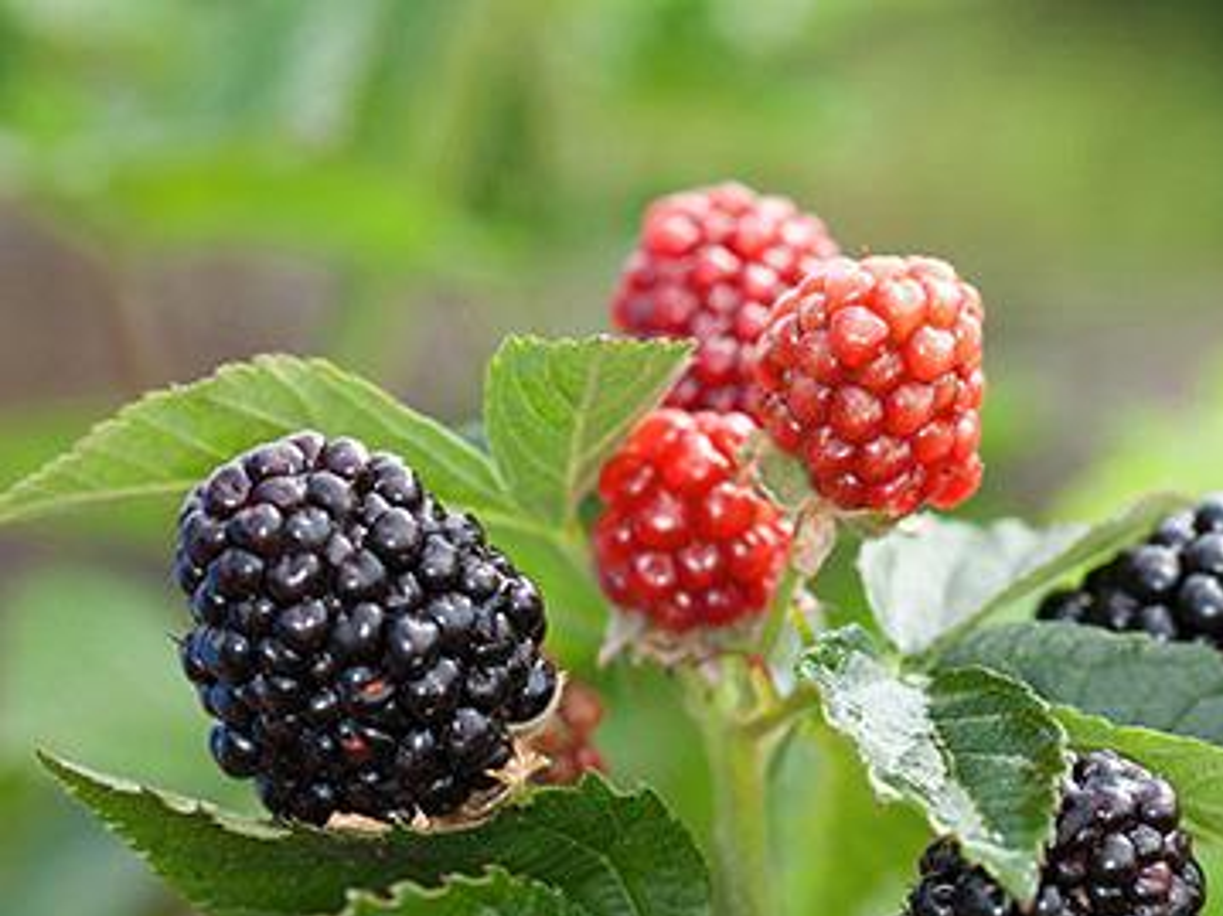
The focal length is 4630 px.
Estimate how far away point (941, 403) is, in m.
0.285
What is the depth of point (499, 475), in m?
0.291
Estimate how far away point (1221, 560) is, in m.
0.301
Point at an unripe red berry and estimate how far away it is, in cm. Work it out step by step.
Location: (877, 383)
Edges: (853, 260), (904, 512)
Apparent size = sqrt((904 - 853)^2 + (512 - 260)^2) = 257 px
True size ≈ 1.6 cm
Depth = focal length * true size / apparent size = 4630 * 1.6 / 257 = 28.8 cm
